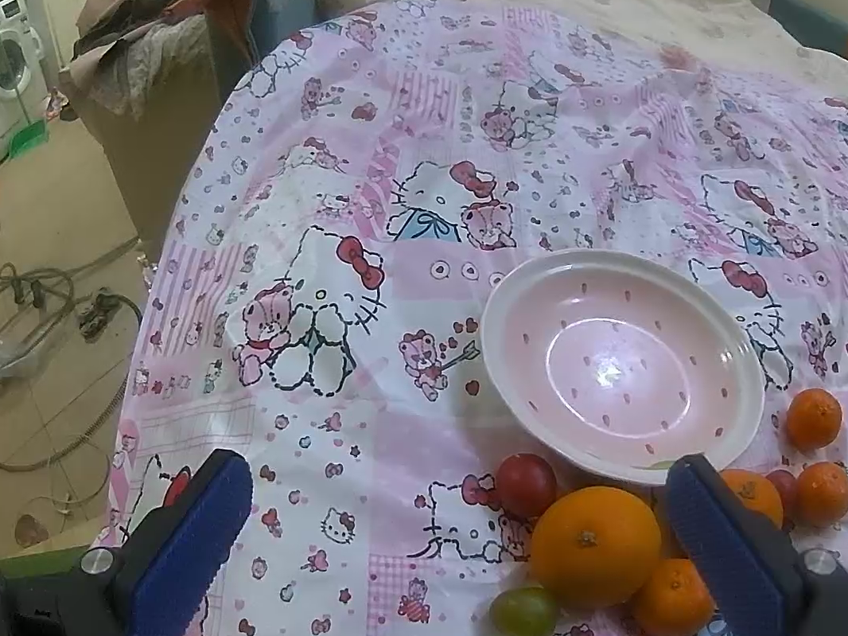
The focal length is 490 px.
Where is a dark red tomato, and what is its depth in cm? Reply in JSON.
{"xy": [527, 478], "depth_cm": 24.3}
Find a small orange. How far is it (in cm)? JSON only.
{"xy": [673, 604], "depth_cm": 18.6}
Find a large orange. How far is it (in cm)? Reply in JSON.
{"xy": [597, 540], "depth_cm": 19.5}
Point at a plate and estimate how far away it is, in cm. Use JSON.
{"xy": [611, 356], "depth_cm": 33.1}
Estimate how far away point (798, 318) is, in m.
0.346
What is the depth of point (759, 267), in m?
0.387
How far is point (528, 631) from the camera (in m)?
0.188
